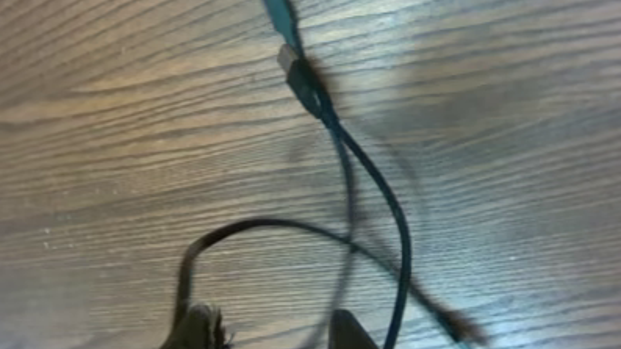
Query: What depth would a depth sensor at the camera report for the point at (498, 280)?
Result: 27.2 cm.
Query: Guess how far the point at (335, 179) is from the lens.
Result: 27.6 cm.
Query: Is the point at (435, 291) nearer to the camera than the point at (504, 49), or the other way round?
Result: The point at (504, 49).
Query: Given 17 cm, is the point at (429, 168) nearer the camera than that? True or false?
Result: False.
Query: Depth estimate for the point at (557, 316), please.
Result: 27.0 cm.
